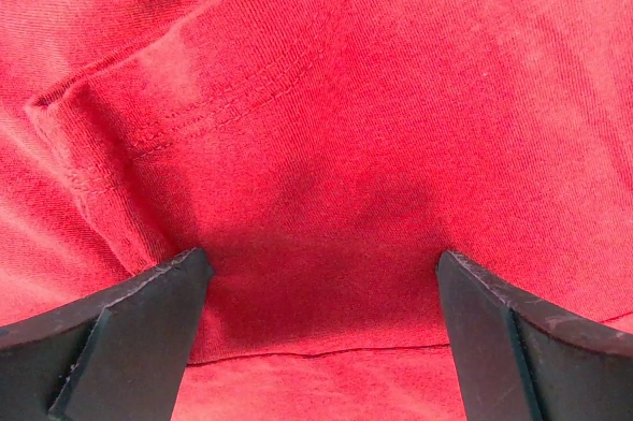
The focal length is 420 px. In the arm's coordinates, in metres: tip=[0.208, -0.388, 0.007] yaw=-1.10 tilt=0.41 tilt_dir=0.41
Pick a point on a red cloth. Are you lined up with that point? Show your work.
Red cloth: pixel (330, 117)
Going straight down, the gripper lands at: (320, 259)
Gap right in the image ~ 0.004 m
Gap up in the image ~ 0.052 m
Image right, in the arm's axes = (cos(yaw), sin(yaw)) = (cos(-1.10), sin(-1.10)) = (0.454, -0.891)
Image up, in the arm's axes = (-sin(yaw), cos(yaw)) = (0.891, 0.454)
Move = gap right * image right + gap up * image up = 0.004 * (0.454, -0.891) + 0.052 * (0.891, 0.454) = (0.048, 0.020) m
New position = tip + move = (0.208, -0.388) + (0.048, 0.020) = (0.256, -0.368) m
Distance to move = sqrt(0.048**2 + 0.020**2) = 0.052 m
Lined up (within 0.02 m)? 0.052 >= 0.02, so no
